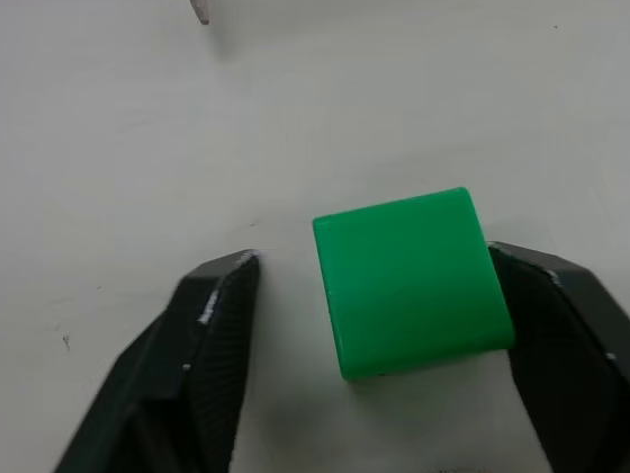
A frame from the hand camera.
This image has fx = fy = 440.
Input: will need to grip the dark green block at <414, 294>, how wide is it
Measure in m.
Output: 0.030 metres
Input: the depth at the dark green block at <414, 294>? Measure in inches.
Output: 3.1 inches
